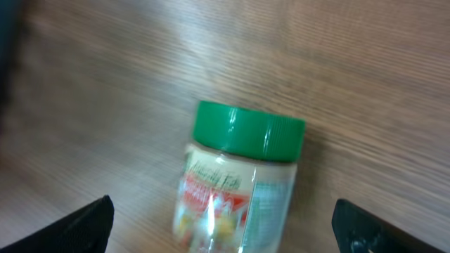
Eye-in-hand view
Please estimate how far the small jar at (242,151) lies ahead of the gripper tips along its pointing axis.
2.9 cm
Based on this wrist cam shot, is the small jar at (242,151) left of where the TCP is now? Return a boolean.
false
